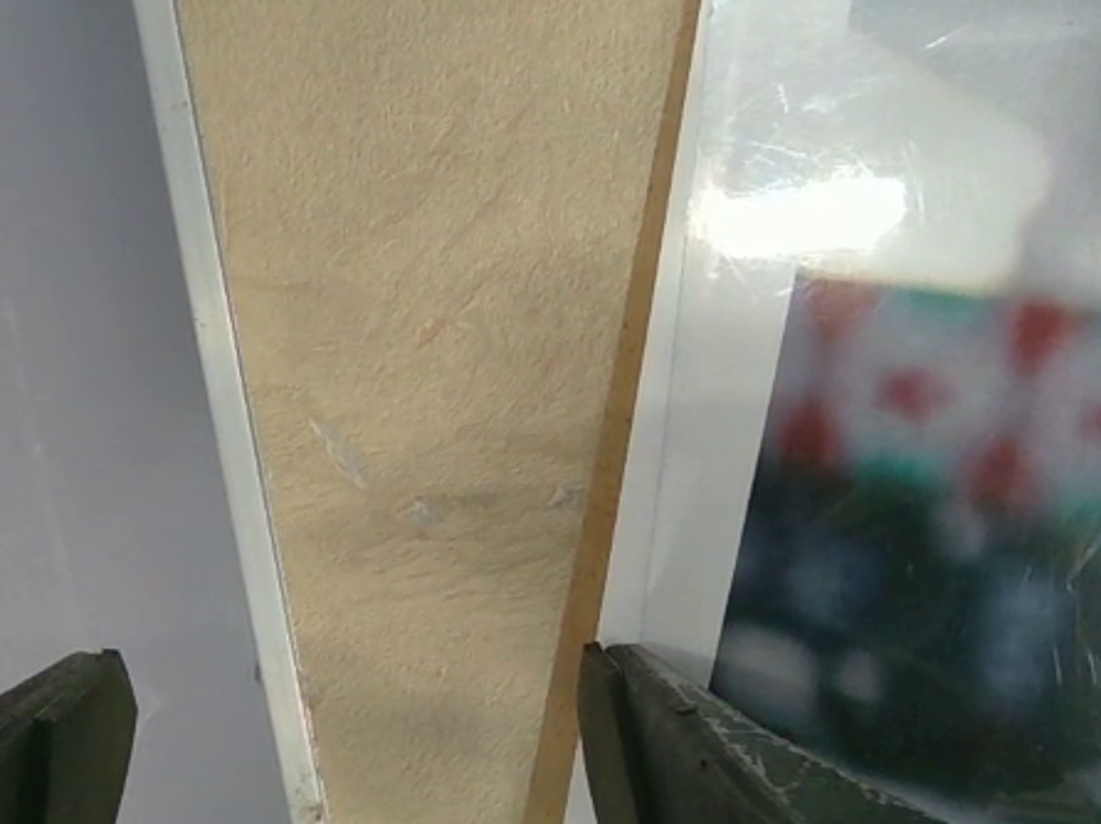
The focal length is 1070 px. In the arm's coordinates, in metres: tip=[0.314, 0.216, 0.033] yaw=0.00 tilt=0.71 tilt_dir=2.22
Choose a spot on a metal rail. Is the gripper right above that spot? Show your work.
Metal rail: pixel (206, 336)
Where the gripper would land: (442, 611)
Gap right in the picture ≈ -0.056 m
Gap up in the picture ≈ 0.038 m
Picture right, in the arm's axes = (cos(yaw), sin(yaw)) = (cos(0.00), sin(0.00)) = (1.000, 0.000)
Picture up, in the arm's axes = (-sin(yaw), cos(yaw)) = (0.000, 1.000)
Move = gap right × picture right + gap up × picture up = -0.056 × (1.000, 0.000) + 0.038 × (0.000, 1.000) = (-0.056, 0.038) m
Target = tip + move = (0.314, 0.216) + (-0.056, 0.038) = (0.258, 0.254) m
Length of the move = √((-0.056)² + 0.038²) = 0.068 m
Lined up (within 0.02 m)? 0.068 ≥ 0.02, so no
